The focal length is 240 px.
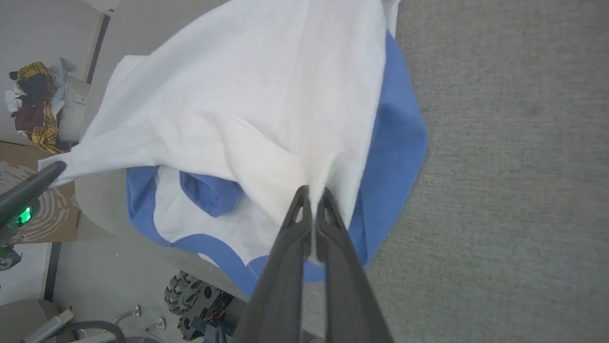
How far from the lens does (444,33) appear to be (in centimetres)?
14.0

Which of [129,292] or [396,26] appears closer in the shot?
[396,26]

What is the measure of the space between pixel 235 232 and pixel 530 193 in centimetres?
19.1

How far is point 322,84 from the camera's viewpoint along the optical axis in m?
0.134

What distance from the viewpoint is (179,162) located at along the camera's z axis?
17.9 cm

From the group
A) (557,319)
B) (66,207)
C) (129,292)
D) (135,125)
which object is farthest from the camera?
(66,207)

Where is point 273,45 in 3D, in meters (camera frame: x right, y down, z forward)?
(-0.023, -0.094, 0.173)

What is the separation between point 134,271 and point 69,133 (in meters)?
0.728

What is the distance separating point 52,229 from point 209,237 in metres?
1.822

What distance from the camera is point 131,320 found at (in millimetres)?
1001

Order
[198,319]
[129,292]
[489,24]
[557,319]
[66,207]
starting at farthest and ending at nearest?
[66,207] → [129,292] → [198,319] → [489,24] → [557,319]

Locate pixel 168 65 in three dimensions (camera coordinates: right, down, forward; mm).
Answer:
(-115, -89, 193)

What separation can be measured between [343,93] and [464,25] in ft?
0.293

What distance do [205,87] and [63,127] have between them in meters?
1.362

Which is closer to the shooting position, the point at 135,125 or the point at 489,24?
the point at 489,24

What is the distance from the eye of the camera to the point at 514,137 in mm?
118

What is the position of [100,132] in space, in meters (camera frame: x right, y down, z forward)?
(-0.192, -0.036, 0.213)

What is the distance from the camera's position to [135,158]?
7.63 inches

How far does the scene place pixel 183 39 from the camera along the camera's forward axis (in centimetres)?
18.3

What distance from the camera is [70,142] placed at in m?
1.079

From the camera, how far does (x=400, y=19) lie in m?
0.156

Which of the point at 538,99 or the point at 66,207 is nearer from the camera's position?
the point at 538,99

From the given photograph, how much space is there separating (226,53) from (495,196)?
0.674 feet
